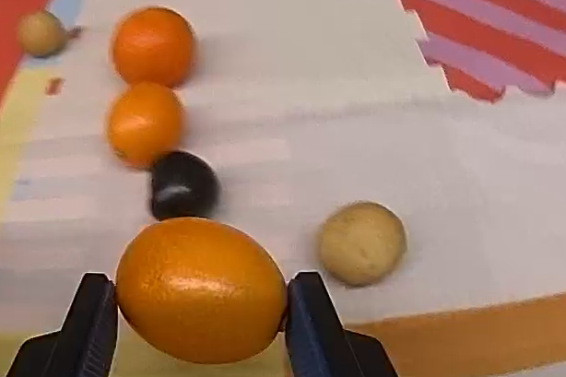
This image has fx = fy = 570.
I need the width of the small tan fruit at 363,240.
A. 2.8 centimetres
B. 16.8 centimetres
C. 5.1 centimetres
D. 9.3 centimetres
A. 2.8 centimetres
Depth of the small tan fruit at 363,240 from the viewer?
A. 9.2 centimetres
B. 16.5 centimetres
B. 16.5 centimetres
